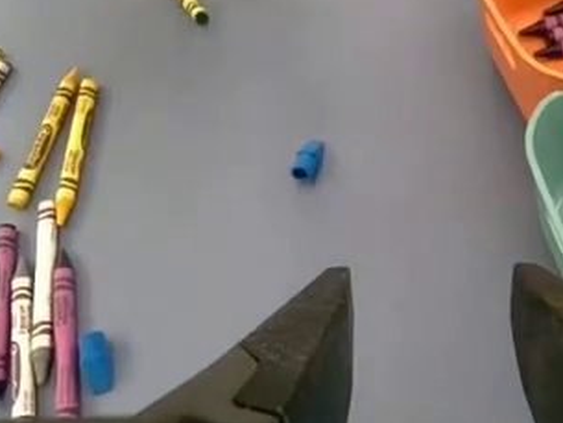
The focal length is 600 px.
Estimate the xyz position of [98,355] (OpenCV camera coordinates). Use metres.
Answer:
(-0.074, 0.060, 0.265)

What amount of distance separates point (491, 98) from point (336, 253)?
4.19 inches

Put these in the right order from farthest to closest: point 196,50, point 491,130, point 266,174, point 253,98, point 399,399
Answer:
1. point 196,50
2. point 253,98
3. point 266,174
4. point 491,130
5. point 399,399

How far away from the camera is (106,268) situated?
11.61 inches

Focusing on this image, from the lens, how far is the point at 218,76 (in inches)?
13.27

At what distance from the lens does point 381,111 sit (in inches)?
11.54

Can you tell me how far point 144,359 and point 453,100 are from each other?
0.183 m

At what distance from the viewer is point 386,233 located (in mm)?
259

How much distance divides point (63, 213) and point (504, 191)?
0.212 meters

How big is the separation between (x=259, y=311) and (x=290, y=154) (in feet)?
0.263

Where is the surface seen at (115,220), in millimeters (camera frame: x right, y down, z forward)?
(-79, 4, 308)

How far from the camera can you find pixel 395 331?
237 mm

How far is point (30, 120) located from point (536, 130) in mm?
283

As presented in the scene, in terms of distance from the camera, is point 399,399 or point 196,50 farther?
point 196,50

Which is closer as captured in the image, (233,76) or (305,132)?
(305,132)

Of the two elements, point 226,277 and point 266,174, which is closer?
point 226,277

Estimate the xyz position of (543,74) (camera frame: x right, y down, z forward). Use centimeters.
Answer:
(9.5, -5.0, 20.6)

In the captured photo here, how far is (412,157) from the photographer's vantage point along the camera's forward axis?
27.4 cm

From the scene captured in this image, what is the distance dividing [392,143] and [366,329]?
9.2cm

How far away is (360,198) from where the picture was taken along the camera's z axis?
272mm

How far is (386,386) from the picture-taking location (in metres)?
0.227

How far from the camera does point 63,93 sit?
35.5 cm

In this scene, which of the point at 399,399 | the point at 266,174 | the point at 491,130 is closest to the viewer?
the point at 399,399
